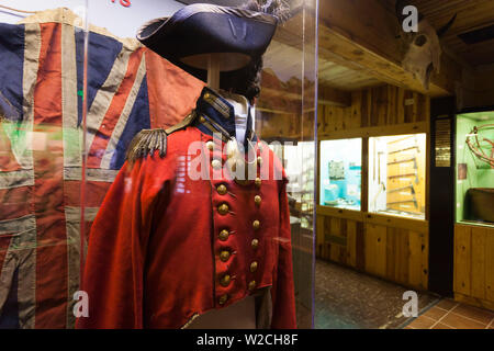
How long is the black bicorne hat located at (210,36) from one end to the other? Round it. 0.4 m
Can you estimate how wide the glass display case located at (397,174) actually is? Round it. 0.7 m
Exceeds 0.6 m in width: the animal skull located at (423,54)? Yes or no? No
wondering how long the animal skull located at (423,54) is
Round it. 0.5 m
Which one is deeper in the image, the glass display case located at (397,174) or the animal skull located at (423,54)? The glass display case
So how long's the glass display case located at (397,174)? Round it. 1.0 m
